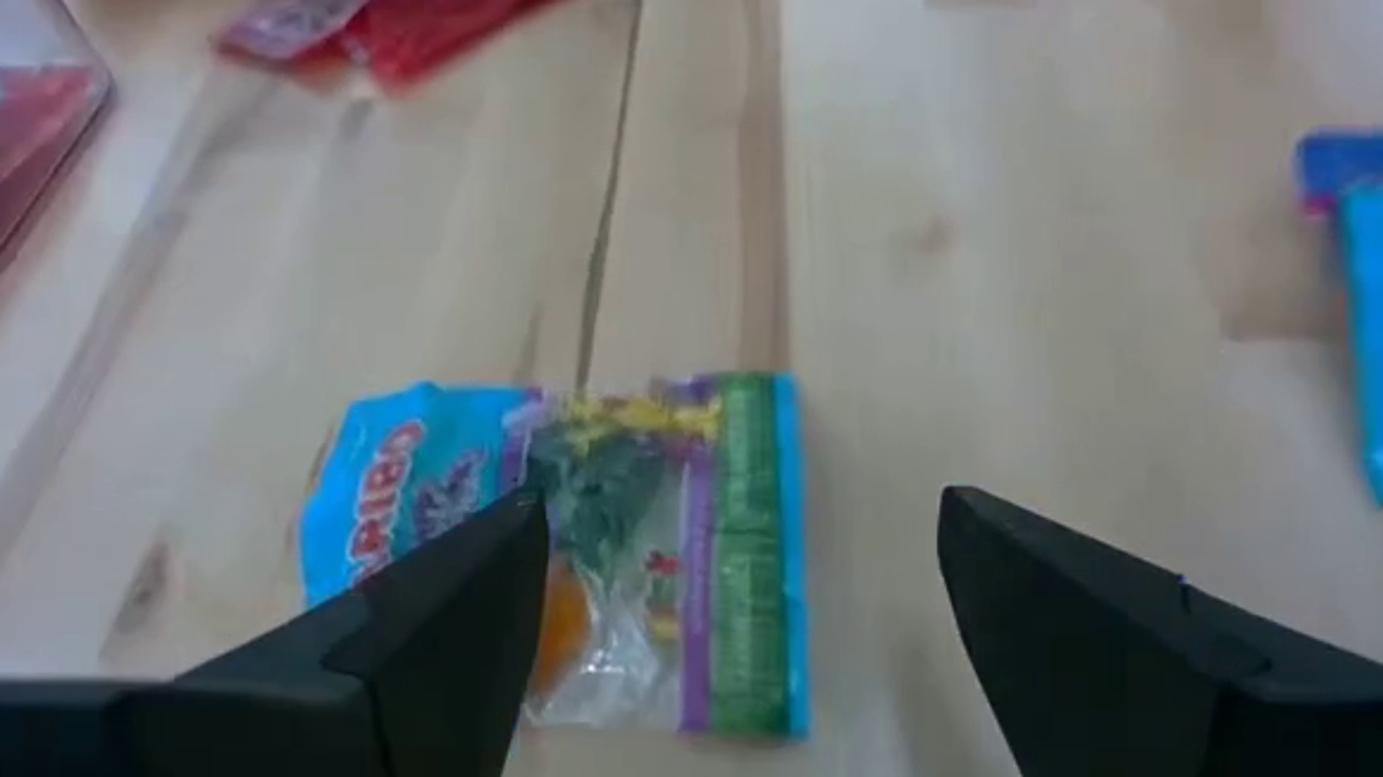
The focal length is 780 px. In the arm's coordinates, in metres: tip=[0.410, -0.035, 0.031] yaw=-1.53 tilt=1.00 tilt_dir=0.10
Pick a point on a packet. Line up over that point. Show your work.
Packet: at (623, 546)
Going straight down, the gripper lands at: (752, 591)
Gap right in the picture: about -0.023 m
Gap up in the picture: about 0.010 m
Picture right, in the arm's axes = (cos(yaw), sin(yaw)) = (cos(-1.53), sin(-1.53)) = (0.041, -0.999)
Picture up, in the arm's axes = (-sin(yaw), cos(yaw)) = (0.999, 0.041)
Move = gap right * picture right + gap up * picture up = -0.023 * (0.041, -0.999) + 0.010 * (0.999, 0.041) = (0.009, 0.023) m
Goal = tip + move = (0.410, -0.035) + (0.009, 0.023) = (0.419, -0.012) m
Length of the move = sqrt(0.009^2 + 0.023^2) = 0.025 m
Lined up already (within 0.02 m)? 0.025 >= 0.02, so no
